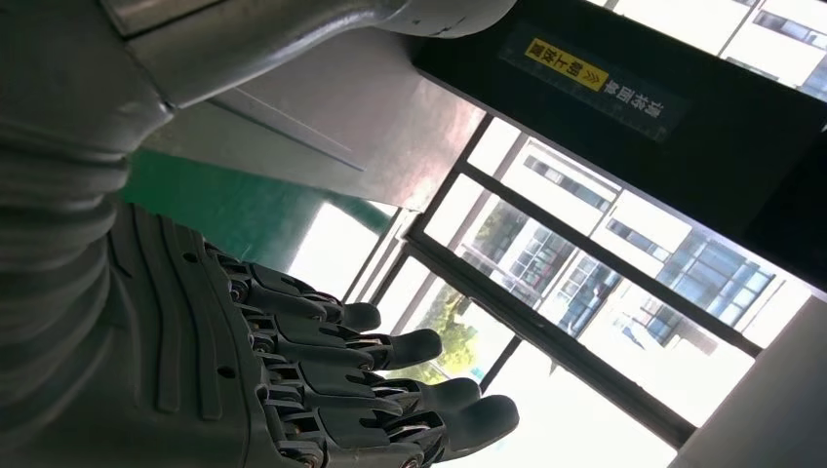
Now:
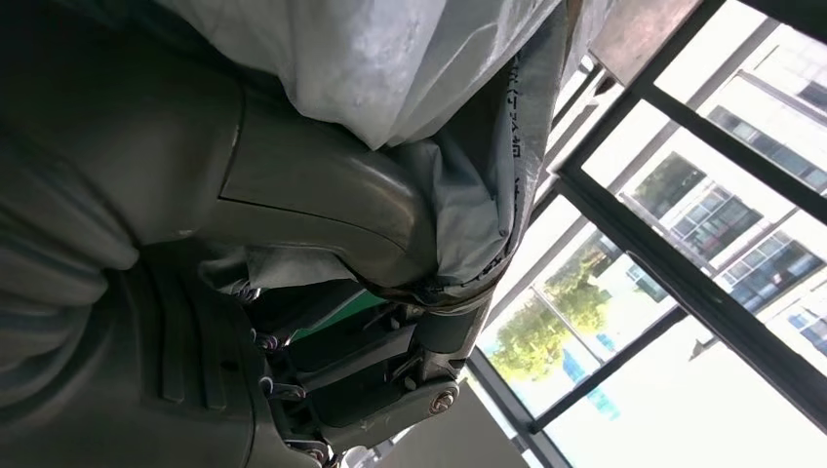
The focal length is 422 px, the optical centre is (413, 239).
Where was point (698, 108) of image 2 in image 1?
[502, 179]
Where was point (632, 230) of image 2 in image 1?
[472, 280]
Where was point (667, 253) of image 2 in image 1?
[503, 296]
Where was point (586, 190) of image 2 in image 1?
[431, 250]
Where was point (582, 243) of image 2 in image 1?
[440, 289]
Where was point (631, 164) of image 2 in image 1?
[465, 224]
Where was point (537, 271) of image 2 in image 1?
[405, 322]
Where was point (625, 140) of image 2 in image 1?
[458, 206]
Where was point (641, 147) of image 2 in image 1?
[470, 211]
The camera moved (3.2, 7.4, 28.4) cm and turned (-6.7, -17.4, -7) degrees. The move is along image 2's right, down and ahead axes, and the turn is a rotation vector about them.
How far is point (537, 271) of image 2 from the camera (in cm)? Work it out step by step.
In image 1: (405, 322)
Lens distortion: small
With the camera's turn undone = (405, 322) rotated by (6.7, 17.4, 7) degrees = (528, 280)
Shift in x = 528 − 537 = -9 px, too small to triangulate
Depth by eye ≈ 225.7 cm
